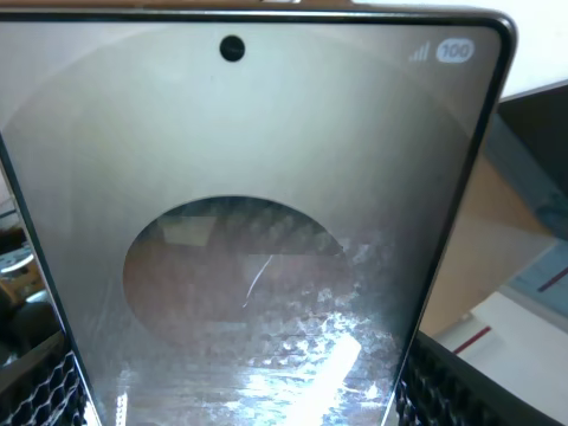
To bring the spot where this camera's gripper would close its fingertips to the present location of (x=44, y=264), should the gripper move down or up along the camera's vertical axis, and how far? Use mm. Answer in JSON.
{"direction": "up", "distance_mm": 24}

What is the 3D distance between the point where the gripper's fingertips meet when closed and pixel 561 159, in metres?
1.053

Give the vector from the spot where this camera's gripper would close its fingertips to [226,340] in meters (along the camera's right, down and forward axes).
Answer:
(-0.004, -0.005, -0.009)

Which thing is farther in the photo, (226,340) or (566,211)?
(566,211)

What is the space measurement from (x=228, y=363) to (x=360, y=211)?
49 millimetres

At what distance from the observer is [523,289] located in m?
3.121

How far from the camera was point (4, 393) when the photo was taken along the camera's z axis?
0.198ft

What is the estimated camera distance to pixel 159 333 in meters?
0.083

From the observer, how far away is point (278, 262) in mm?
76

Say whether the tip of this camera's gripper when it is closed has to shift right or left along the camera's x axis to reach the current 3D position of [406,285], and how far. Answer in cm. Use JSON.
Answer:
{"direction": "right", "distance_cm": 3.4}

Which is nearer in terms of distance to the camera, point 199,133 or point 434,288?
point 199,133

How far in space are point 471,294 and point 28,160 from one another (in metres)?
1.098

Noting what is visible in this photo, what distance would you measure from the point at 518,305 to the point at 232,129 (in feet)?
11.739

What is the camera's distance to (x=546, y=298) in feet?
9.644

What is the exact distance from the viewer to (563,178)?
38.44 inches

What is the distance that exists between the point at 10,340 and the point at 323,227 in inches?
18.60

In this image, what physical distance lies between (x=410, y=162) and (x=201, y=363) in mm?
64

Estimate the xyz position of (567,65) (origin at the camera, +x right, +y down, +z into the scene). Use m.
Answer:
(0.406, -0.212, 0.585)

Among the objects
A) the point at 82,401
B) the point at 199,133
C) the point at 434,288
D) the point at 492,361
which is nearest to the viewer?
the point at 199,133

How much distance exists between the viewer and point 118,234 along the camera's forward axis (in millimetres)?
70

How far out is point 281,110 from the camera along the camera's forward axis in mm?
61

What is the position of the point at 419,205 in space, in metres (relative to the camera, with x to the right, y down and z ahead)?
(0.024, -0.001, 0.071)

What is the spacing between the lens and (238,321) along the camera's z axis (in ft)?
0.275

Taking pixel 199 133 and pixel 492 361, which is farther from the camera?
pixel 492 361

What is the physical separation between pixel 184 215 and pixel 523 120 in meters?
1.037

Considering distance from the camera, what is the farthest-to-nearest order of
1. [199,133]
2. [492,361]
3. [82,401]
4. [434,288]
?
[492,361] > [434,288] > [82,401] > [199,133]

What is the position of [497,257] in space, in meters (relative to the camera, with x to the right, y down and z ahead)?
(0.527, 0.110, 0.996)
